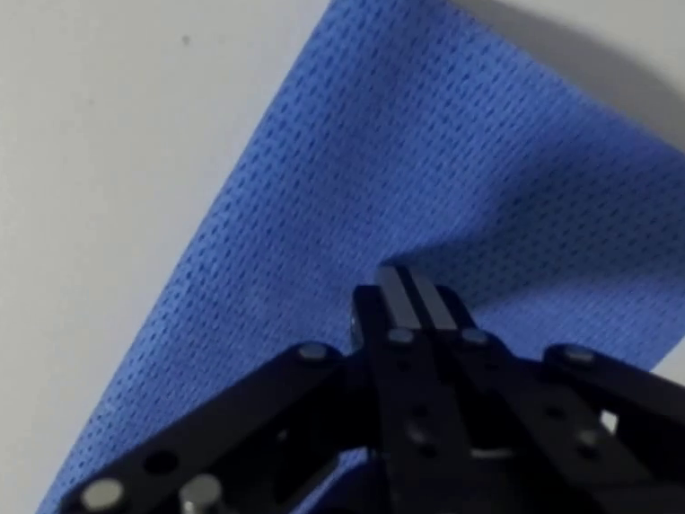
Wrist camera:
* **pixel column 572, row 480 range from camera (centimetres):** 9.2
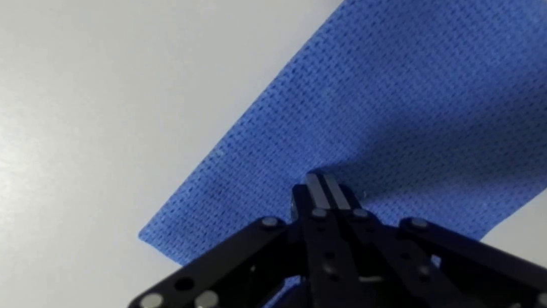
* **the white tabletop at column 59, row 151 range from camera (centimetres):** 16.7
